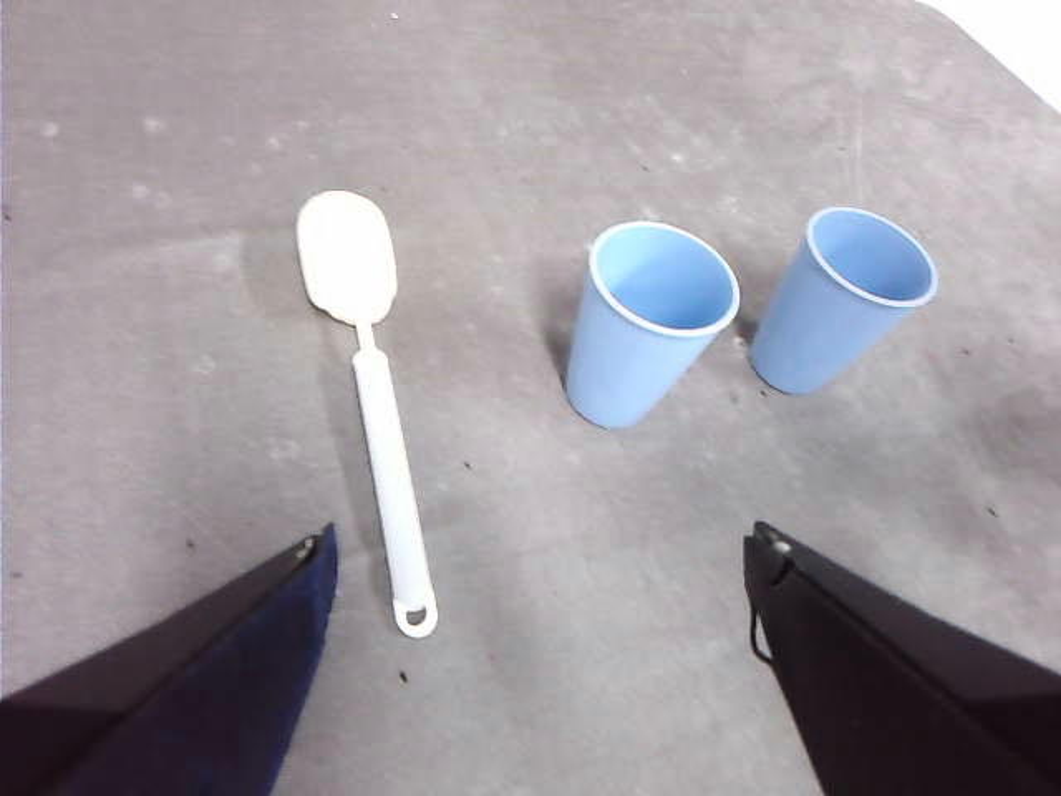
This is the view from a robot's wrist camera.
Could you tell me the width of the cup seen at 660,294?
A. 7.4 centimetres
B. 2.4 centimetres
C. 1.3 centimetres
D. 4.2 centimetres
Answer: A. 7.4 centimetres
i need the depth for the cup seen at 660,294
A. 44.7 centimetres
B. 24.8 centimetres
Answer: A. 44.7 centimetres
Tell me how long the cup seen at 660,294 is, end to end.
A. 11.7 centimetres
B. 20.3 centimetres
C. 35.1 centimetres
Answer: A. 11.7 centimetres
